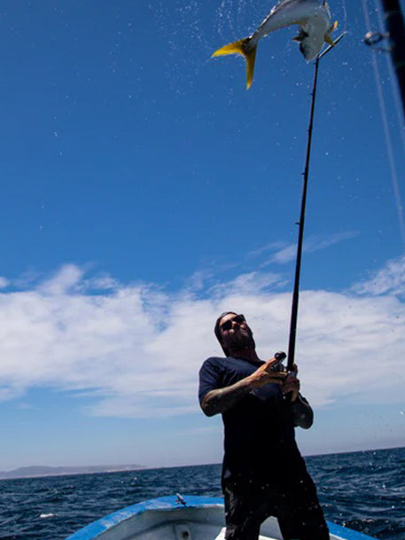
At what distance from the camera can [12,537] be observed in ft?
39.4

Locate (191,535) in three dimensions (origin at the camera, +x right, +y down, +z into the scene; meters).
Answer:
(-0.10, 2.60, 5.14)

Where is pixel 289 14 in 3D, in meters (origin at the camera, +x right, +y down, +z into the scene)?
(0.70, -2.05, 4.04)

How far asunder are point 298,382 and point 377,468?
30.8 meters

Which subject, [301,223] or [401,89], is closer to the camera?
[401,89]

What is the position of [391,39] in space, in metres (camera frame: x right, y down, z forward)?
(0.54, -0.66, 1.43)

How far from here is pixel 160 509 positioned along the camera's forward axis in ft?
17.2

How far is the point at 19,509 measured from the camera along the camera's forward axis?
2107 centimetres

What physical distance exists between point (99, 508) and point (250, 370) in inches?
629

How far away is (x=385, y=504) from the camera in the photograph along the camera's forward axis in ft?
39.9

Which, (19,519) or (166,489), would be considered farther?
(166,489)

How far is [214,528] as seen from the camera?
5129 mm

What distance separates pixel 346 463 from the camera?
159 feet

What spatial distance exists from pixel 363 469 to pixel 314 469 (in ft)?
28.2

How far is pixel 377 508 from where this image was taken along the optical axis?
460 inches

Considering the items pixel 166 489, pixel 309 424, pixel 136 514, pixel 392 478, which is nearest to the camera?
pixel 309 424

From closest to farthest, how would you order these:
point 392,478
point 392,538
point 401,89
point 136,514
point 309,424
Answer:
point 401,89
point 309,424
point 136,514
point 392,538
point 392,478

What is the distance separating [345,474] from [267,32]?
26736 mm

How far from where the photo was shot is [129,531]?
4.94 meters

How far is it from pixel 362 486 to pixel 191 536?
15092mm

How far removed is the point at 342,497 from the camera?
14440 millimetres

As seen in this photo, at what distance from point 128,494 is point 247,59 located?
23.1 metres
